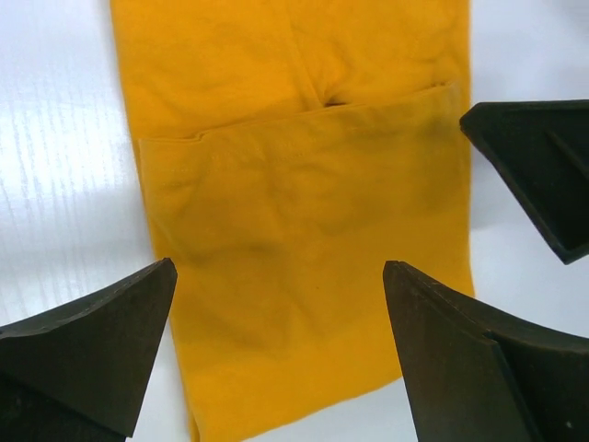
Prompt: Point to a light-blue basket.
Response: Can't see any light-blue basket

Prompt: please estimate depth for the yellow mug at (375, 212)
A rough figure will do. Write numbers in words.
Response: Not in the image

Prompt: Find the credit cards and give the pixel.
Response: No credit cards in view

